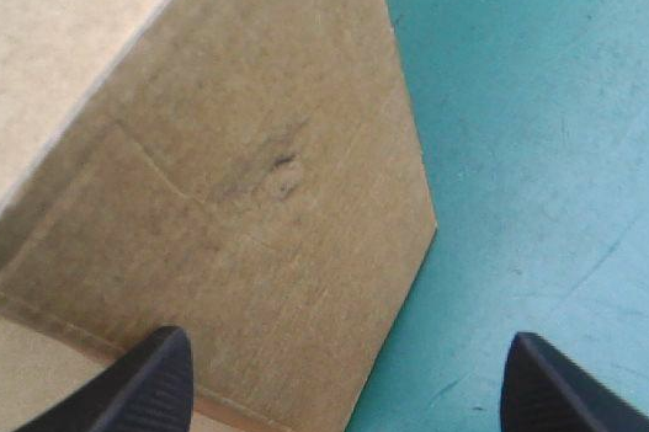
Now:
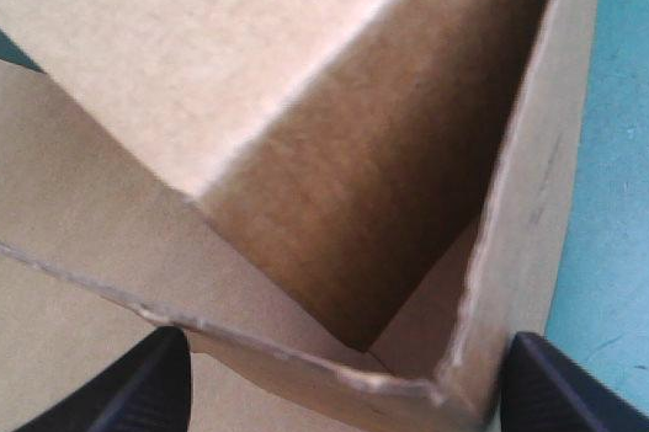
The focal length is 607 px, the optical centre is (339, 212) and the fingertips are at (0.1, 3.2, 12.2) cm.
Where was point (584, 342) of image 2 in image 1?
[427, 386]
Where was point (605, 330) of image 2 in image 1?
[445, 373]
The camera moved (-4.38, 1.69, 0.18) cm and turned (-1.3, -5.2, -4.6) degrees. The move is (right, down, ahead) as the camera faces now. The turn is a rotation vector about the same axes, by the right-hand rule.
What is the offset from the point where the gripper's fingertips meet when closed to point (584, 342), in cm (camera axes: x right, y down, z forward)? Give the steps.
In image 1: (427, 386)
Lens distortion: small
With the camera's turn undone = (427, 386) rotated by (1.3, 5.2, 4.6) degrees = (469, 383)
Shift in x = 469 - 584 = -115 px
Pixels from centre = 469 - 339 = 130 px
Depth = (focal length * move right - pixels from centre * move ahead) / shift = (607 * (-4.38) - 130 * 0.18) / (-115) = (-2658.66 - 23.4) / (-115) = -2682.06 / (-115) = 23.3 cm
Right of the camera = (x - centre x) * depth / focal length = (584 - 339) * 23.3 / 607 = 9.4 cm
Down from the camera = (y - centre y) * depth / focal length = (342 - 212) * 23.3 / 607 = 5.0 cm
From the fingertips = (right, down, depth) - fingertips = (9.4, 5.0, 23.3) - (0.1, 3.2, 12.2) = (9.3, 1.8, 11.1) cm
Is that point where the fingertips would close? no
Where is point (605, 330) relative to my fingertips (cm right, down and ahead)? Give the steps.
In image 1: (445, 373)
Lens distortion: small
With the camera's turn undone = (445, 373) rotated by (1.3, 5.2, 4.6) degrees = (489, 372)
Shift in x = 489 - 605 = -116 px
Pixels from centre = 489 - 339 = 150 px
Depth = (focal length * move right - pixels from centre * move ahead) / shift = (607 * (-4.38) - 150 * 0.18) / (-116) = (-2658.66 - 27) / (-116) = -2685.66 / (-116) = 23.2 cm
Right of the camera = (x - centre x) * depth / focal length = (605 - 339) * 23.2 / 607 = 10.2 cm
Down from the camera = (y - centre y) * depth / focal length = (330 - 212) * 23.2 / 607 = 4.5 cm
From the fingertips = (right, down, depth) - fingertips = (10.2, 4.5, 23.2) - (0.1, 3.2, 12.2) = (10.1, 1.3, 11.0) cm
Is that point where the fingertips would close? no
